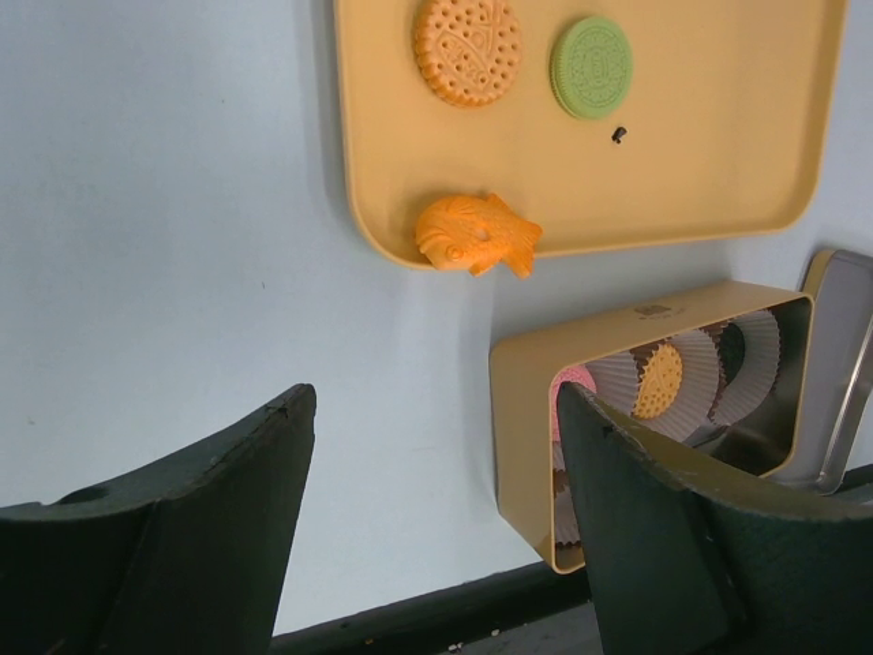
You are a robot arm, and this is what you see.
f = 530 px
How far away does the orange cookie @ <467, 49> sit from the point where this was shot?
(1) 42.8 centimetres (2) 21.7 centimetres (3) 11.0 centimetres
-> 2
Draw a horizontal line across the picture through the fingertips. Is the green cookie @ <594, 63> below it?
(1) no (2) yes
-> 1
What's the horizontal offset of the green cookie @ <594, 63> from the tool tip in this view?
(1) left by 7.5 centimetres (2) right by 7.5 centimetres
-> 2
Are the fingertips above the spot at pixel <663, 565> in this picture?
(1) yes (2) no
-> 1
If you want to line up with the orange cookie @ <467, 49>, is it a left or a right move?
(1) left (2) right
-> 2
